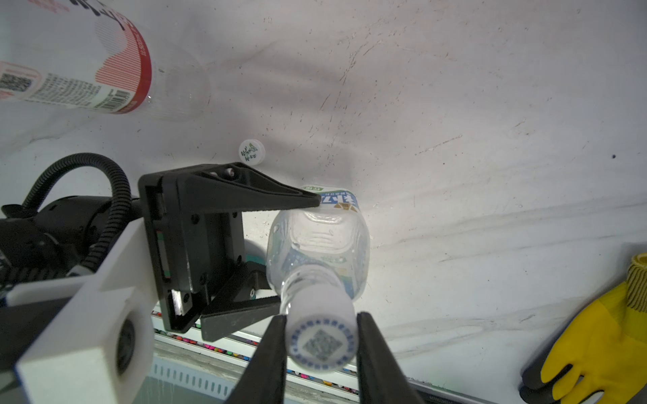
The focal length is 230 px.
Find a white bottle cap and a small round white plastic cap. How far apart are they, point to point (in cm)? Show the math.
White bottle cap: at (252, 149), depth ~ 27.5 cm
Small round white plastic cap: at (322, 341), depth ~ 8.2 cm
Offset in the image plane ~ 13.2 cm
Depth offset = 27.5 - 8.2 = 19.3 cm
Straight-line distance = sqrt(offset in the image plane**2 + depth offset**2) = sqrt(13.2**2 + 19.3**2) = 23.4 cm
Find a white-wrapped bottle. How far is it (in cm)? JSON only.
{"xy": [79, 59], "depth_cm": 13.5}
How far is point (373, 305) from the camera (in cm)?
31.5
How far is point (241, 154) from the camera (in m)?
0.278
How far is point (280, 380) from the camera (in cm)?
8.1
